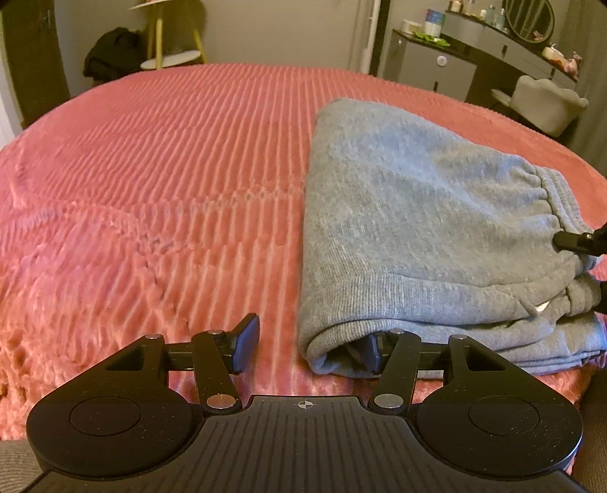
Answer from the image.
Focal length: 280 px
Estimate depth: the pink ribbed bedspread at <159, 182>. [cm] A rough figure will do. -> approximately 24 centimetres
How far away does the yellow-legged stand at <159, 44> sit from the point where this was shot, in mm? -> approximately 1013 millimetres
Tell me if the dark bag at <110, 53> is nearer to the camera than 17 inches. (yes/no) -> no
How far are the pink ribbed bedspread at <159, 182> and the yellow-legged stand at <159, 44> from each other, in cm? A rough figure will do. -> approximately 142 centimetres
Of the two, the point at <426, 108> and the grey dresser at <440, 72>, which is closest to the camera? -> the point at <426, 108>
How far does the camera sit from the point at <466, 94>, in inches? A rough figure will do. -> approximately 46 inches
